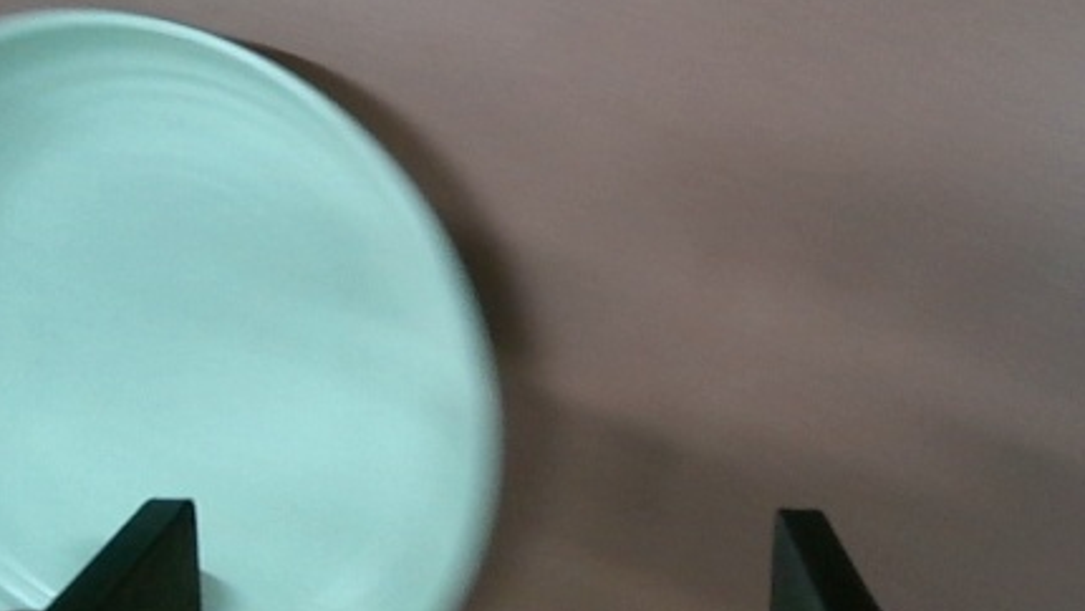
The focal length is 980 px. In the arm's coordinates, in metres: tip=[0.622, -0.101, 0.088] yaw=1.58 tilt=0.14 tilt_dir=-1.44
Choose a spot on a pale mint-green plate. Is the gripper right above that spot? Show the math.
Pale mint-green plate: pixel (94, 268)
Going straight down, the gripper lands at: (557, 396)
Offset right in the picture ≈ -0.125 m
Offset up in the picture ≈ 0.034 m
Picture right, in the arm's axes = (cos(yaw), sin(yaw)) = (cos(1.58), sin(1.58)) = (-0.009, 1.000)
Picture up, in the arm's axes = (-sin(yaw), cos(yaw)) = (-1.000, -0.009)
Move = offset right × picture right + offset up × picture up = -0.125 × (-0.009, 1.000) + 0.034 × (-1.000, -0.009) = (-0.033, -0.125) m
Goal = tip + move = (0.622, -0.101) + (-0.033, -0.125) = (0.589, -0.226) m
Distance to move = √((-0.033)² + (-0.125)²) = 0.129 m
Lined up (within 0.02 m)? 0.129 ≥ 0.02, so no
